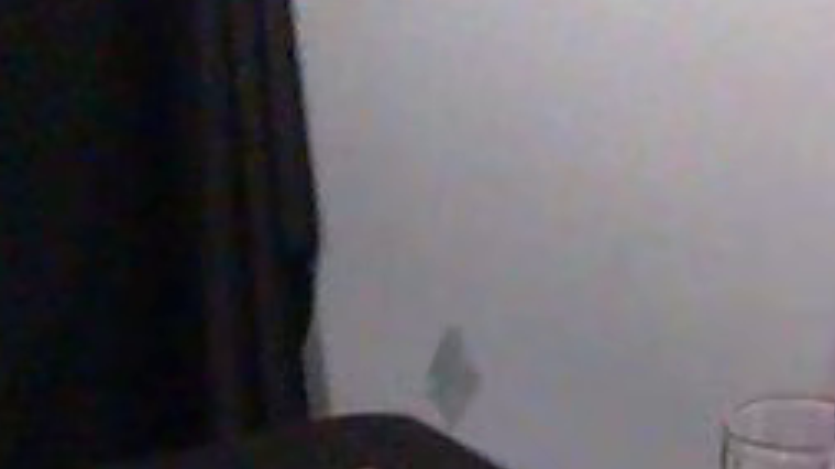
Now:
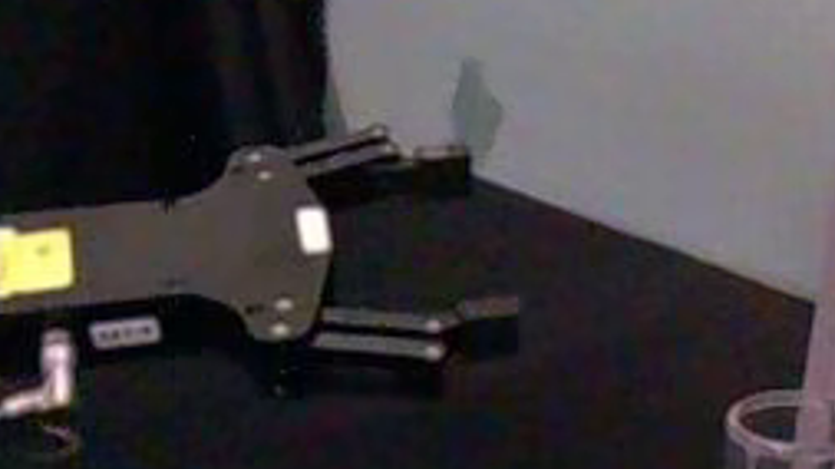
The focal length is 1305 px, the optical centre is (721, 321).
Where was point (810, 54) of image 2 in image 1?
[773, 385]
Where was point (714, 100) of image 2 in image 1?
[681, 410]
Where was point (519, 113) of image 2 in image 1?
[496, 385]
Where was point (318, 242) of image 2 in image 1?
out of view
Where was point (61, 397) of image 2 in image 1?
out of view
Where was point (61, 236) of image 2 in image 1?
out of view
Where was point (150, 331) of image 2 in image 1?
out of view
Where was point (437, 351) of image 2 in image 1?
out of view
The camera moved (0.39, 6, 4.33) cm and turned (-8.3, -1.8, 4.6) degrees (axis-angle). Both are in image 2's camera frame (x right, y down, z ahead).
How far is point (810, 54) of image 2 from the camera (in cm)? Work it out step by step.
Match in image 1: (773, 385)
Lens distortion: small
Without the rotation = (773, 385) rotated by (8.3, 1.8, -4.6) degrees = (812, 190)
Shift in y = 190 - 54 = 136 px
Pixels from centre = 190 - 321 = -131 px
Depth = (focal length * move down - pixels from centre * move ahead) / shift = (1305 * 6 - (-131) * 4.33) / 136 = (7830 - (-567.23)) / 136 = 8397.23 / 136 = 61.7 cm
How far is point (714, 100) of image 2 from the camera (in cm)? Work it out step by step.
Match in image 1: (681, 410)
Lens distortion: small
Without the rotation = (681, 410) rotated by (8.3, 1.8, -4.6) degrees = (722, 222)
Shift in y = 222 - 100 = 122 px
Pixels from centre = 222 - 321 = -99 px
Depth = (focal length * move down - pixels from centre * move ahead) / shift = (1305 * 6 - (-99) * 4.33) / 122 = (7830 - (-428.67)) / 122 = 8258.67 / 122 = 67.7 cm
